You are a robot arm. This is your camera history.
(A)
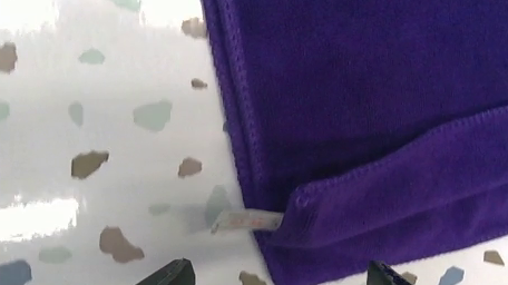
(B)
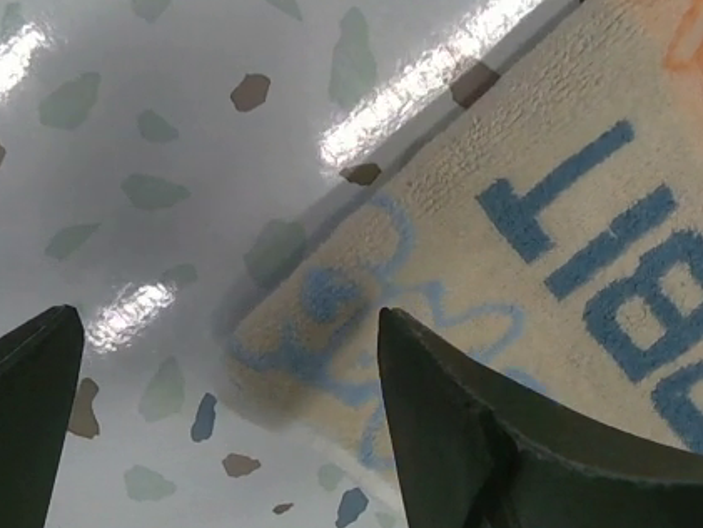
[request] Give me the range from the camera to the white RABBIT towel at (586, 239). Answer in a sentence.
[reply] Judging by eye, the white RABBIT towel at (586, 239) is 6.8 in from the camera.
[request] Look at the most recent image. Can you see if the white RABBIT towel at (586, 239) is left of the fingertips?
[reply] No.
